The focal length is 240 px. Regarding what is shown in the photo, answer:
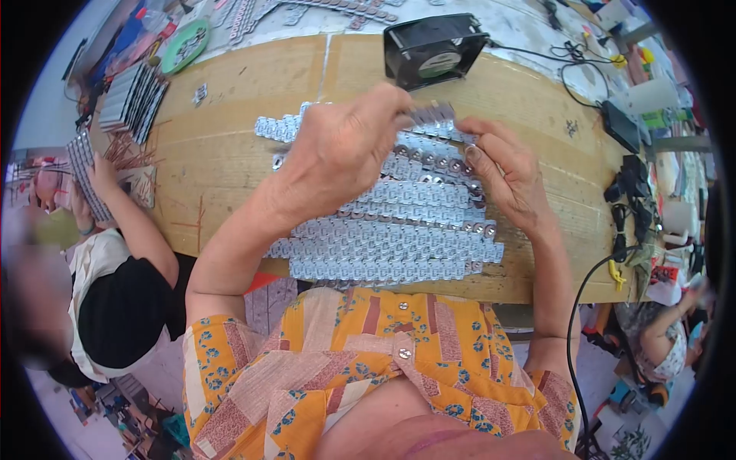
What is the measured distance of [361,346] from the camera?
0.738 feet

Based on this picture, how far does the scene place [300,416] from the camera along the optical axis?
136mm

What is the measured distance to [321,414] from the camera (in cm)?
14.4

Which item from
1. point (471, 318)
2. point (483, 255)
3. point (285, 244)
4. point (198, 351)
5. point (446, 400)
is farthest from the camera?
point (285, 244)

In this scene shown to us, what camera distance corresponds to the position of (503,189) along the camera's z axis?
203 millimetres

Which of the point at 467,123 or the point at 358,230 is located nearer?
the point at 467,123

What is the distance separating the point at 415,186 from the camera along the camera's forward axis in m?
0.283

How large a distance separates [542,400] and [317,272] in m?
0.337

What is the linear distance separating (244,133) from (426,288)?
1.223 ft

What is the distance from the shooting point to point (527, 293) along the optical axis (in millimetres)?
318

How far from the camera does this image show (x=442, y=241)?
29.3cm

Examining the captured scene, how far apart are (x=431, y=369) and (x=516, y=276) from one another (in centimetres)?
22.3

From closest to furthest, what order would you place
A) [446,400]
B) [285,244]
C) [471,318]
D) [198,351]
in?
[446,400], [198,351], [471,318], [285,244]

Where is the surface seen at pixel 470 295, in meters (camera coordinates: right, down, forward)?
(0.161, 0.084, 0.327)

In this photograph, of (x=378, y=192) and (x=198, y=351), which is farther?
(x=378, y=192)

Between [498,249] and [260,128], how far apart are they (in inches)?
15.26

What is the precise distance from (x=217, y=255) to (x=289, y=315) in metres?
0.109

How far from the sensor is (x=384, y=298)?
0.317 m

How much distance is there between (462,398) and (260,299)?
50.96 inches

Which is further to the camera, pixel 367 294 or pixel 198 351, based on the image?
pixel 367 294

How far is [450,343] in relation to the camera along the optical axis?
0.746ft

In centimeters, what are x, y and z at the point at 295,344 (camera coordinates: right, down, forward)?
(-7.4, 11.1, 22.6)

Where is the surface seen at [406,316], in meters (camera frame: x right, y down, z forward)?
(0.054, 0.097, 0.287)
